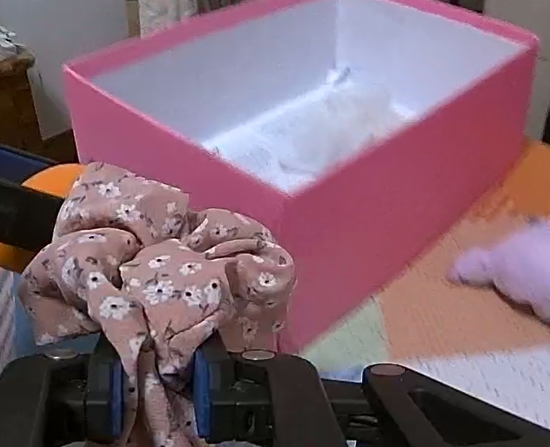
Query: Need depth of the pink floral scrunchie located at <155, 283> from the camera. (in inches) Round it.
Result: About 5 in from the camera.
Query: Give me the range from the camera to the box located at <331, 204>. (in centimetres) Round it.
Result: The depth is 27 cm.
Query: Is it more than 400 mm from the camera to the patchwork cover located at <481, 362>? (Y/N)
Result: N
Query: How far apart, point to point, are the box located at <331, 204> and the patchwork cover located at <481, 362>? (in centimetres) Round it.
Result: Close to 13 cm.
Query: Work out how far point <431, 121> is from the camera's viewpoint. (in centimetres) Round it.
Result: Maybe 31 cm.
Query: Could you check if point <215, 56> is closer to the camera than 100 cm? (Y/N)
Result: Y
